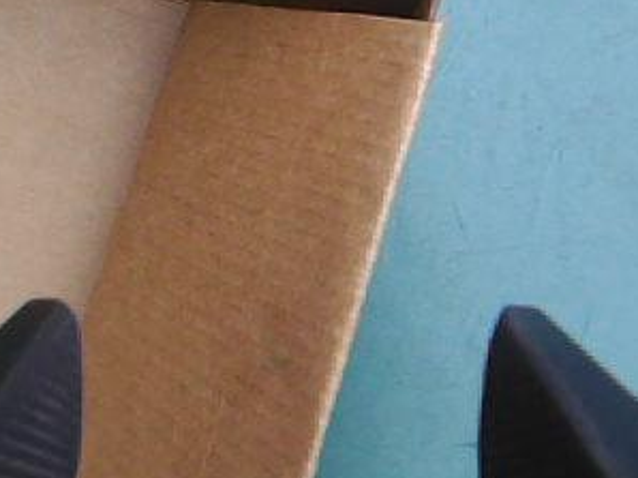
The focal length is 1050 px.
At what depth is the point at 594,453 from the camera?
0.301 feet

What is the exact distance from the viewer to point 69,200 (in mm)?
302

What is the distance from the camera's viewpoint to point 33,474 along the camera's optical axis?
0.339 feet

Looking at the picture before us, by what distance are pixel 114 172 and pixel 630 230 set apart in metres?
0.15

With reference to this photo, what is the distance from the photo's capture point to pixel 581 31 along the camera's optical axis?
32.2cm

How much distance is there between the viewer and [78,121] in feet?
0.99

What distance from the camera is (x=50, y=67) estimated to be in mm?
300

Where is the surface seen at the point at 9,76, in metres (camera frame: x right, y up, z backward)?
(-0.089, 0.047, -0.299)

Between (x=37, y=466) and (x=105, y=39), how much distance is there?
21.5cm

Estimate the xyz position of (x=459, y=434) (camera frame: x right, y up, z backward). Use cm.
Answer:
(4.0, -5.6, -32.0)

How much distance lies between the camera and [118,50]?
30.1 centimetres

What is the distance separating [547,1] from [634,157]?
0.05m

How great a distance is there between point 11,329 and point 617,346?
24.7cm

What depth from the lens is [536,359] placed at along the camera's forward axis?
0.351 ft

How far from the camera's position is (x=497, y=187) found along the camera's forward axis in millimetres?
320

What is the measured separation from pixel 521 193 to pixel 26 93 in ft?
0.49

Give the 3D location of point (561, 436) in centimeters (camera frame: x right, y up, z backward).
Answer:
(2.1, -1.7, -9.8)
